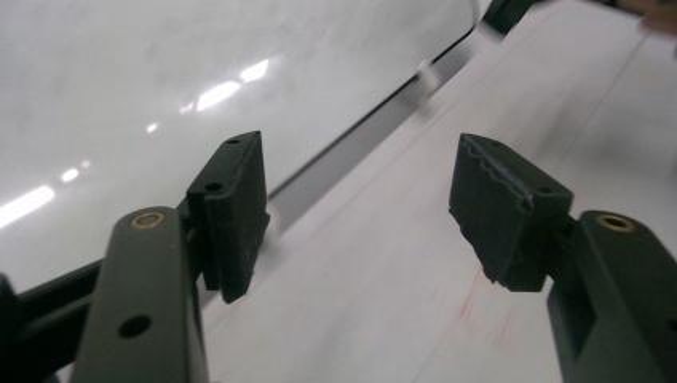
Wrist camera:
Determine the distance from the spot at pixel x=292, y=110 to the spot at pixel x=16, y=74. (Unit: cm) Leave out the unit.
12.1
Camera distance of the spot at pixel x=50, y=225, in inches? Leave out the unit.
5.5
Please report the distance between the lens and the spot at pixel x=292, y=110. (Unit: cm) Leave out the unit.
20.4
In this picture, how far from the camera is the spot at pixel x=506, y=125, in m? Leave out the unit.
0.283
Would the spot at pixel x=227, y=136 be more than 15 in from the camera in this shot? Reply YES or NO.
NO
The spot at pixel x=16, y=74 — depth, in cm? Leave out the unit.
13.8
